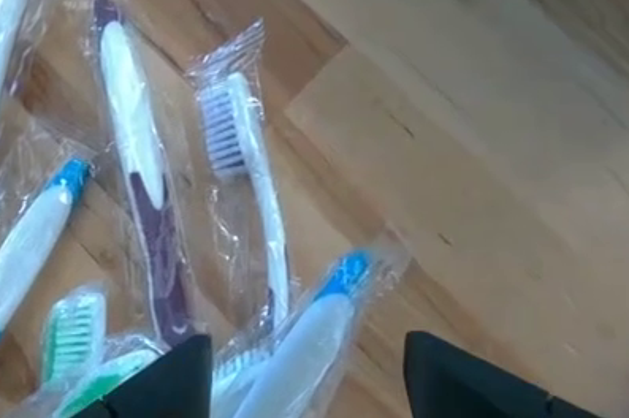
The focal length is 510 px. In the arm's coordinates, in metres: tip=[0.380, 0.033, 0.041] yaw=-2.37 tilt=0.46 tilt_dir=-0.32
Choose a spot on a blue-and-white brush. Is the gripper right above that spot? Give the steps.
Blue-and-white brush: at (282, 380)
Spot straight below the gripper: (319, 348)
Gap right in the image ≈ -0.009 m
Gap up in the image ≈ -0.008 m
Image right, in the arm's axes = (cos(yaw), sin(yaw)) = (cos(-2.37), sin(-2.37)) = (-0.717, -0.697)
Image up, in the arm's axes = (-sin(yaw), cos(yaw)) = (0.697, -0.717)
Move = gap right × image right + gap up × image up = -0.009 × (-0.717, -0.697) + (-0.008) × (0.697, -0.717) = (0.001, 0.012) m
Goal = tip + move = (0.380, 0.033) + (0.001, 0.012) = (0.381, 0.045) m
Distance to move = √(0.001² + 0.012²) = 0.012 m
Lined up (within 0.02 m)? 0.012 < 0.02, so yes
